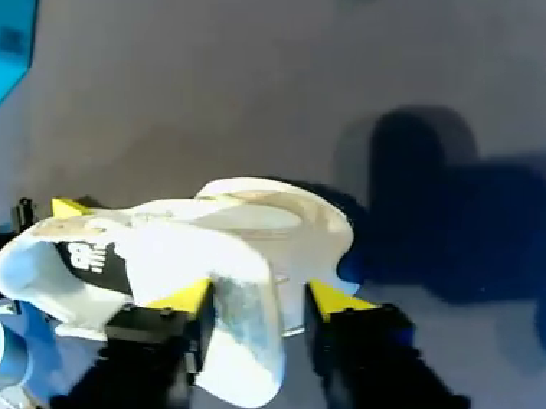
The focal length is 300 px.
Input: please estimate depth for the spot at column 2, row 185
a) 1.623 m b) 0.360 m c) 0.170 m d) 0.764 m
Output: b) 0.360 m
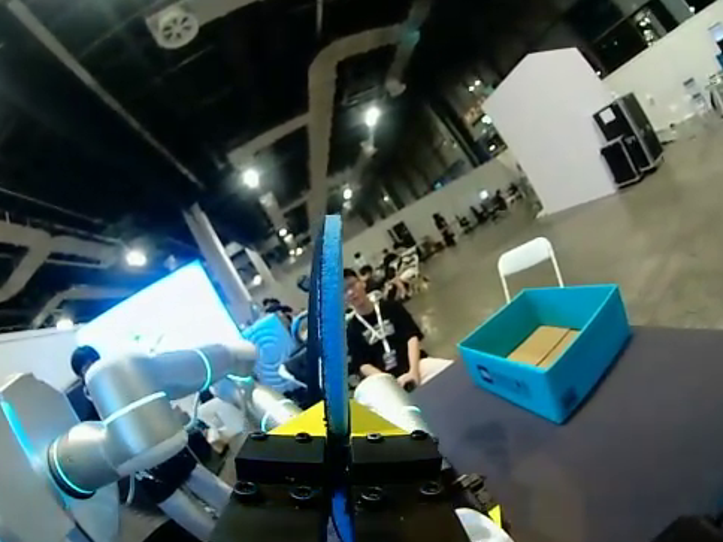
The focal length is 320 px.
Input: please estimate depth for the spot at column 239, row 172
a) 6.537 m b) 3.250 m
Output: a) 6.537 m
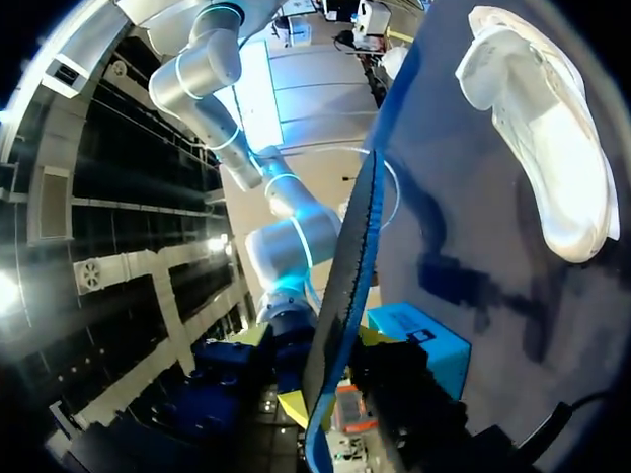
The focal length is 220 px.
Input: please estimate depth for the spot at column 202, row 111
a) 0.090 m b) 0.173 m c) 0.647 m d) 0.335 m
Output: d) 0.335 m
